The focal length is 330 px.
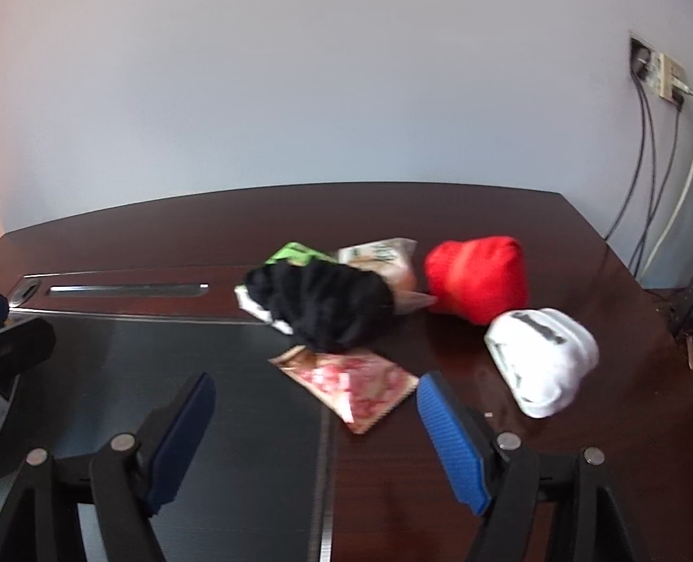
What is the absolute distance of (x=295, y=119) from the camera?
0.386m

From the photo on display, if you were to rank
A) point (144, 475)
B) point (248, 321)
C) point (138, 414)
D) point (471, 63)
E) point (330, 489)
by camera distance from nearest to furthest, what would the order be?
1. point (144, 475)
2. point (330, 489)
3. point (138, 414)
4. point (248, 321)
5. point (471, 63)

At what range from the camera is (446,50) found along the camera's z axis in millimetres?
321

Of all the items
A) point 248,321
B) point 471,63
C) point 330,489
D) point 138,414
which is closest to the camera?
point 330,489

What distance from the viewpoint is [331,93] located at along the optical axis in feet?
1.195

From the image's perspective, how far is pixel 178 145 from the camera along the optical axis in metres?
0.396

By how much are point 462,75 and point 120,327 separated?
482 mm

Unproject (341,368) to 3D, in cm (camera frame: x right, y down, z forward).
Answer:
(-0.3, 5.1, 18.6)

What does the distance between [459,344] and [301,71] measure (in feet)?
1.171

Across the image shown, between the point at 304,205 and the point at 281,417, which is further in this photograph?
the point at 304,205

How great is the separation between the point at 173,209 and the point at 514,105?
50.7cm

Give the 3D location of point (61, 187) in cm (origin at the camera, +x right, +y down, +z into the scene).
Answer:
(-52.0, -18.1, 41.1)

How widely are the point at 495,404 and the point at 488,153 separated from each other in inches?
14.11

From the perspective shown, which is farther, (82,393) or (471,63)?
(471,63)

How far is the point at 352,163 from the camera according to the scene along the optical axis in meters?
0.428

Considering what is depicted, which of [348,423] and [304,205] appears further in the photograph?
[304,205]

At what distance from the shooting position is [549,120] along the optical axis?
0.363 m

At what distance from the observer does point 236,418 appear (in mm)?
183

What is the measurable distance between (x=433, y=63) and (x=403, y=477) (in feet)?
1.408

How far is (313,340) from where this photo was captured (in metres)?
0.187

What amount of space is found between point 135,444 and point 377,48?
431 millimetres

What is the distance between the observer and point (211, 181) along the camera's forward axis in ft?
1.439

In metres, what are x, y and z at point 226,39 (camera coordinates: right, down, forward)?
(-0.142, -0.309, 0.307)
